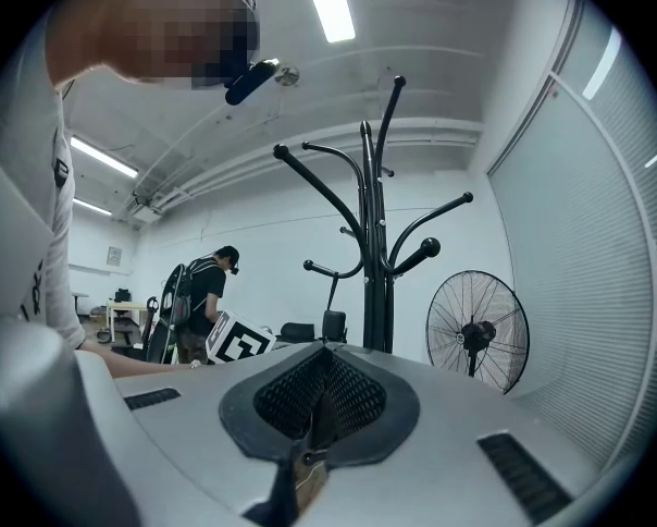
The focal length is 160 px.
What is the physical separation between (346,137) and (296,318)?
182.1 centimetres

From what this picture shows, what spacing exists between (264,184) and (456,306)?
97.92 inches

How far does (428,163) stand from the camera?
61.28 inches

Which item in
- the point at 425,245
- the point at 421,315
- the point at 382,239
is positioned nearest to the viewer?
the point at 425,245

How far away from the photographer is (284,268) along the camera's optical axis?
1712mm

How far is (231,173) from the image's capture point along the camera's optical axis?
1701mm

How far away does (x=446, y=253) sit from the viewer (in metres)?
1.325

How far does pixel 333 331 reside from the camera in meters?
0.285

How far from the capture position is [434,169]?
1.524m

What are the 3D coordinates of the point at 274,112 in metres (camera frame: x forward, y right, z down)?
(1.507, -0.649, -1.829)

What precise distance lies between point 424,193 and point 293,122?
178.8cm

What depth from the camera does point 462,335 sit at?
78.2cm

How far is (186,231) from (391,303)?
3507 millimetres

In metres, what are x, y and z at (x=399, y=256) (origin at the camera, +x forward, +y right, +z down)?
(1.444, 0.655, -0.063)

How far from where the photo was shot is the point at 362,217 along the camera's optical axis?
294 millimetres

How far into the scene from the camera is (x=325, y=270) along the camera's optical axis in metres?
0.307

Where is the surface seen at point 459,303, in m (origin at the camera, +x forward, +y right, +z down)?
(0.836, 0.794, 0.245)

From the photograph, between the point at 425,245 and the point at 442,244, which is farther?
the point at 442,244

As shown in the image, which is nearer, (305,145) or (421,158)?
(305,145)

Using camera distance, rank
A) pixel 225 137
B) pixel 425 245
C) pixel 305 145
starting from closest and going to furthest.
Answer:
pixel 425 245, pixel 305 145, pixel 225 137

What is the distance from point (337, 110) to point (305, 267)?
219.2cm

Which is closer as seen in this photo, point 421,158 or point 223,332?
point 223,332

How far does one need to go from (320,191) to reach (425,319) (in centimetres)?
146.2
